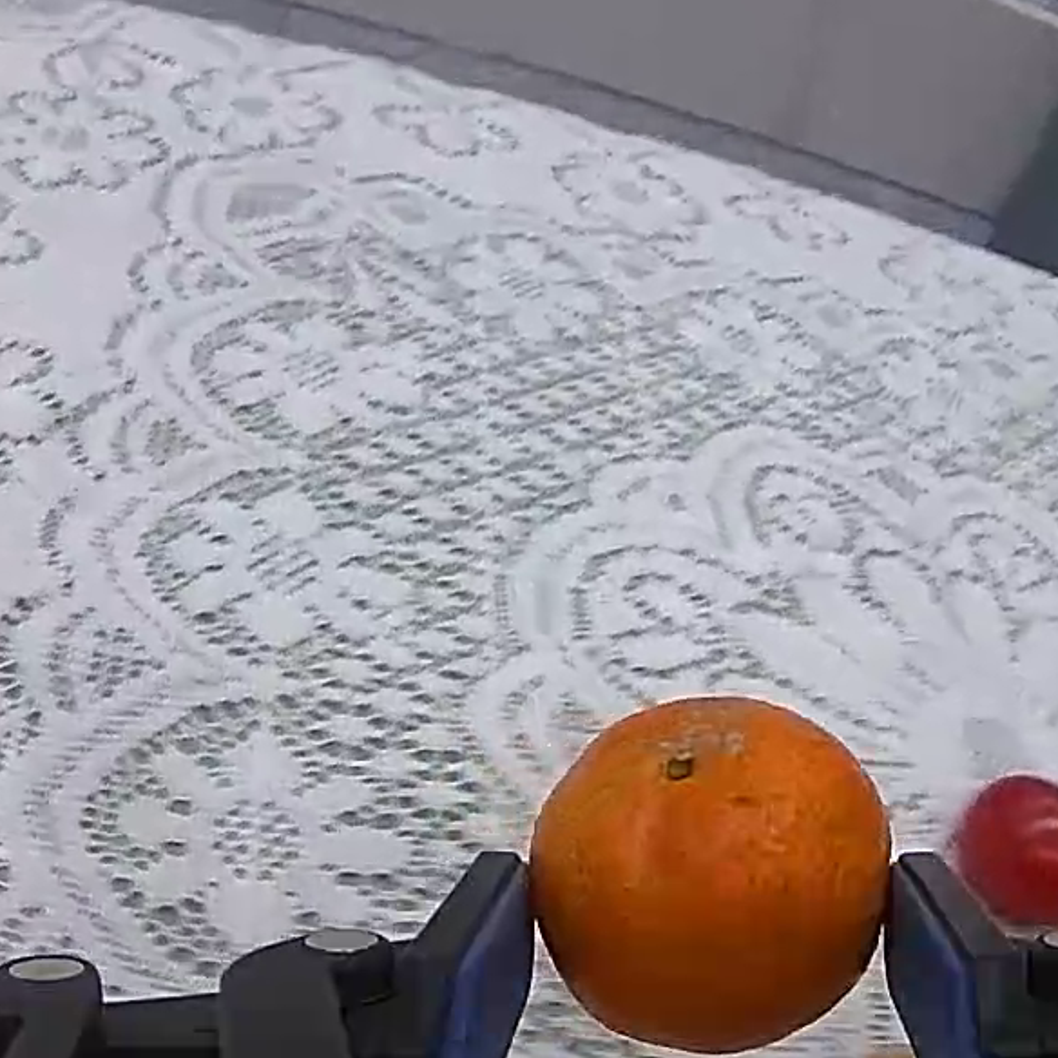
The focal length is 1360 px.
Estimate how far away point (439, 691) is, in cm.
27.6
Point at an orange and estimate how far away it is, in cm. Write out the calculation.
Pixel: (711, 846)
Edge pixels: (531, 874), (886, 874)
Apparent size = 886 - 531 = 355 px
Actual size ≈ 3.9 cm
Distance = focal length * actual size / apparent size = 1360 * 3.9 / 355 = 14.9 cm
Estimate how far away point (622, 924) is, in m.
0.140
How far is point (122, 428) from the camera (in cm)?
29.6
